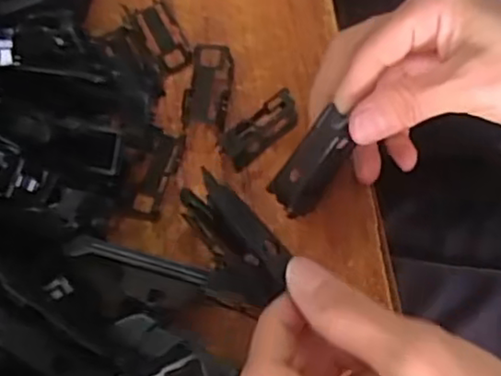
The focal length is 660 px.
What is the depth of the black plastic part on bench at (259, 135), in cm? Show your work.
Edges: (224, 157), (296, 103)
Physical size ~ 4.1 cm
Apparent size = sqrt((296 - 224)**2 + (157 - 103)**2) = 90 px
Distance from the camera = focal length * physical size / apparent size = 660 * 4.1 / 90 = 30.1 cm
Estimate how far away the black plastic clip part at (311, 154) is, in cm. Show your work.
Edges: (347, 117), (282, 207)
Physical size ~ 4.6 cm
Apparent size = sqrt((347 - 282)**2 + (207 - 117)**2) = 111 px
Distance from the camera = focal length * physical size / apparent size = 660 * 4.6 / 111 = 27.4 cm
